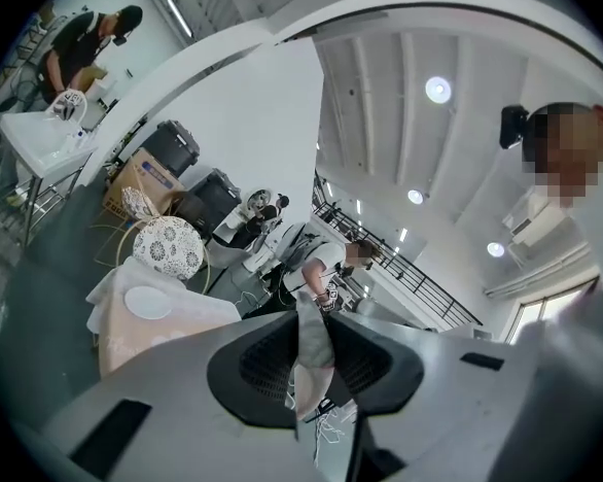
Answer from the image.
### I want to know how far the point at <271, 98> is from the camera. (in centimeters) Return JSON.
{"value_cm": 190.2}

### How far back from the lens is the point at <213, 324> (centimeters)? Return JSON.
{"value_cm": 56.9}

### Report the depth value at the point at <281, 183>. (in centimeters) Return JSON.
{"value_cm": 312.6}

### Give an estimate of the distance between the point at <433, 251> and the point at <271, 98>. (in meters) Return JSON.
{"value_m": 7.229}

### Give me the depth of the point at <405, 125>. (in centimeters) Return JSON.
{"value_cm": 349.5}

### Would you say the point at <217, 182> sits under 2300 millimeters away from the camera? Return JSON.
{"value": true}

